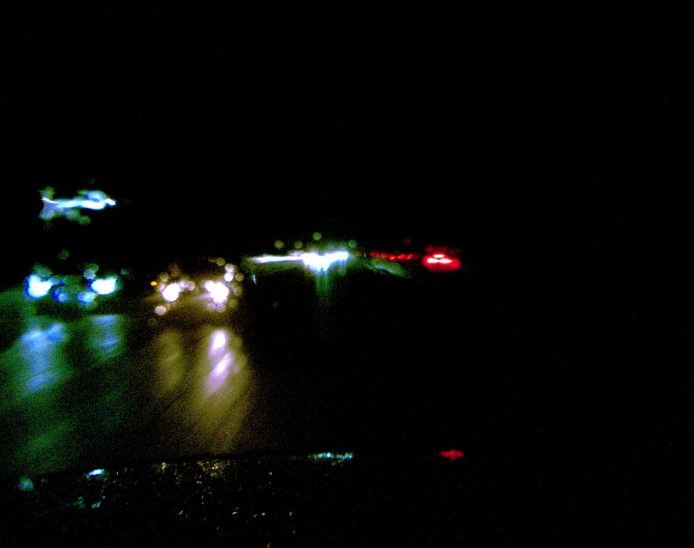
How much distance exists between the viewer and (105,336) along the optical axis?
27.2 feet

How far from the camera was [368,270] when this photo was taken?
31.6 meters

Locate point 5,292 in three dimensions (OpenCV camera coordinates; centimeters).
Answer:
(-1314, 70, 1463)

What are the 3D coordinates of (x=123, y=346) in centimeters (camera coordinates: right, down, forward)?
(-428, 138, 737)

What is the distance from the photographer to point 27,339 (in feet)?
27.1

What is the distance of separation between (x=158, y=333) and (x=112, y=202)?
5.58m

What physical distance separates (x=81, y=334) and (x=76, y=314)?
11.6ft

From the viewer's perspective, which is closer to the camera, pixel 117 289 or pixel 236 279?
pixel 236 279

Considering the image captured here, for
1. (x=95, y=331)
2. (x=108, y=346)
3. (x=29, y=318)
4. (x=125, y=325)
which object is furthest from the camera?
(x=29, y=318)

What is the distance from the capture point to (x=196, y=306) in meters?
9.24

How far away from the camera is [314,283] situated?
67.4ft

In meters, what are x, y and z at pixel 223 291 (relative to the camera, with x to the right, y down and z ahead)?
(-3.07, 0.44, 9.58)

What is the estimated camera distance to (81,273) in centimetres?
1130

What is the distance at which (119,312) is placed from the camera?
39.3ft

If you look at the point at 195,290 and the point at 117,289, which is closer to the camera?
the point at 195,290

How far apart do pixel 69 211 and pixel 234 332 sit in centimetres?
737

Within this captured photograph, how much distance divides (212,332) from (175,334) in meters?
0.79

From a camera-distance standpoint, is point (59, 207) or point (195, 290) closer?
point (195, 290)

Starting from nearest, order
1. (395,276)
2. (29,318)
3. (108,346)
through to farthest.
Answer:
(108,346), (29,318), (395,276)

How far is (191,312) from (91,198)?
662 cm

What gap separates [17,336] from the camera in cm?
860

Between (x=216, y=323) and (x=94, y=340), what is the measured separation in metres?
2.55

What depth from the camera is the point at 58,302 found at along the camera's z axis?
37.5 feet
